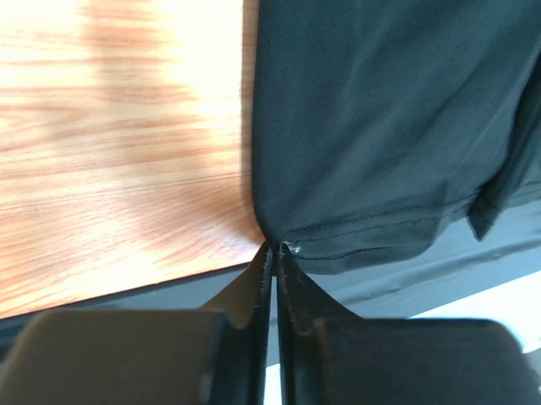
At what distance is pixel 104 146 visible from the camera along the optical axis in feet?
0.315

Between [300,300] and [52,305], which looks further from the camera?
[52,305]

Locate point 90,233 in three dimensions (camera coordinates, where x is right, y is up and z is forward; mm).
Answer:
(-65, -10, 114)

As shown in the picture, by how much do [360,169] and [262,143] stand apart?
45 mm

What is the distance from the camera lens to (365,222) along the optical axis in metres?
0.158

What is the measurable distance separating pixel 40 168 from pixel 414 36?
0.121m

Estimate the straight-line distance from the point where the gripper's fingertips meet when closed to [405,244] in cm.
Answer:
7.4

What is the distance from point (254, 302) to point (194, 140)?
0.055m

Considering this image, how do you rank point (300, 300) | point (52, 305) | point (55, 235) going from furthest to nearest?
point (52, 305), point (55, 235), point (300, 300)

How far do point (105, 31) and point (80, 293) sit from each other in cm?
10.1

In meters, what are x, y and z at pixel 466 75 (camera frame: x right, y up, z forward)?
(0.072, 0.049, 0.123)

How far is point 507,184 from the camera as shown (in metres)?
0.168

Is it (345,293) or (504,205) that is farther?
(345,293)

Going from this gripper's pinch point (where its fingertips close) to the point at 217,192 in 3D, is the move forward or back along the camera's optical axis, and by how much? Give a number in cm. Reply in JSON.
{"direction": "back", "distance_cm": 2.6}

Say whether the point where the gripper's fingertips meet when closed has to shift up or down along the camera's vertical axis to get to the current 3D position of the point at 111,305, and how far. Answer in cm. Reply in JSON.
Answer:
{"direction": "down", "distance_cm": 2.2}

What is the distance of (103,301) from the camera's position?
0.451 feet

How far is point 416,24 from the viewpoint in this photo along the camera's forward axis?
0.339ft

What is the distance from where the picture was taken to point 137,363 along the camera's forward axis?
30mm

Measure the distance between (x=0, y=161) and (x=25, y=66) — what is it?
29 mm

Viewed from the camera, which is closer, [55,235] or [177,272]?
[55,235]

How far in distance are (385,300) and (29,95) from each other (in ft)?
0.766

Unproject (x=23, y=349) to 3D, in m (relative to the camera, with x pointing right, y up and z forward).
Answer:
(-0.024, -0.014, 0.031)

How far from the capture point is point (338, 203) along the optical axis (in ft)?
0.467

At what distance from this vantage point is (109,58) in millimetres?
82

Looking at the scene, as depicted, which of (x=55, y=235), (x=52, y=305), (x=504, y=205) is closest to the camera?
(x=55, y=235)

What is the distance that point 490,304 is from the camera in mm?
339

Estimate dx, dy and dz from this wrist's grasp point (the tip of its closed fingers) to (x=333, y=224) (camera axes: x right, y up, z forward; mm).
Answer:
(27, 12, 2)
